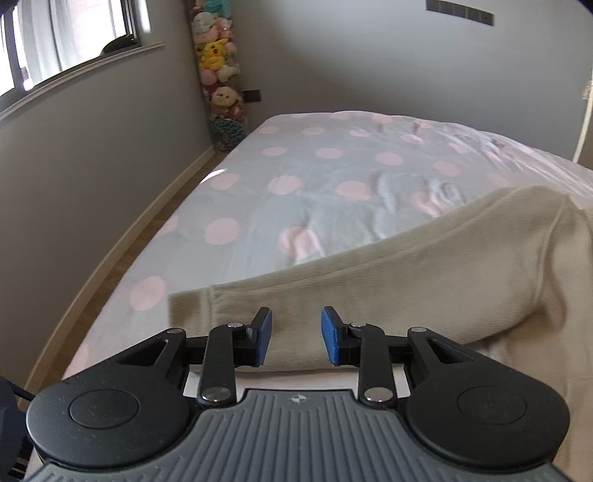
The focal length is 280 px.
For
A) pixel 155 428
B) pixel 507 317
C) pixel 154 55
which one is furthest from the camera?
pixel 154 55

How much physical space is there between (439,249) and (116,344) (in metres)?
0.516

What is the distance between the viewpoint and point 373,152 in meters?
0.673

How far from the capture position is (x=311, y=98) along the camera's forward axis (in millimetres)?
1618

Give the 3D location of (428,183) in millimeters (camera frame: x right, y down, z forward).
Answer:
(290, -142, 558)

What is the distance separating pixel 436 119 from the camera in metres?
1.448

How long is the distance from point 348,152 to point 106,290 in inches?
45.47

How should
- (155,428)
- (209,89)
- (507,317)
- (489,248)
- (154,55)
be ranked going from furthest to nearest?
(209,89) → (154,55) → (489,248) → (507,317) → (155,428)

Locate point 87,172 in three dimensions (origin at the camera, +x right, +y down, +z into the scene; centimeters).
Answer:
(-92.7, -33.1, 92.8)

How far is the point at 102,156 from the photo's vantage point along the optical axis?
3.262 ft

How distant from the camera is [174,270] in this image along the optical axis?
0.446 metres

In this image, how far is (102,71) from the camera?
2.710 feet

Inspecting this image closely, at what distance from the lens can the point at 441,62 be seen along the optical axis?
1200 millimetres

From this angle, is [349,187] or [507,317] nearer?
[507,317]

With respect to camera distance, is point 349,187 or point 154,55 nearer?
point 349,187

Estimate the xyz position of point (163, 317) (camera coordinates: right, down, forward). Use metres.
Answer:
(-0.204, 0.107, 0.378)

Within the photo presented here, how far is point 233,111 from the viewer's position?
161.7 centimetres

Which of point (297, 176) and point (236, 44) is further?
point (236, 44)

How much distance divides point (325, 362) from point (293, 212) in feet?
0.980

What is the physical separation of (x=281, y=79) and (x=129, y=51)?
98.4 cm

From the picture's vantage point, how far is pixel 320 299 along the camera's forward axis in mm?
363

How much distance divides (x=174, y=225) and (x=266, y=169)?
25.7 cm

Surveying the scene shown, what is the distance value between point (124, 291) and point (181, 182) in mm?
1318
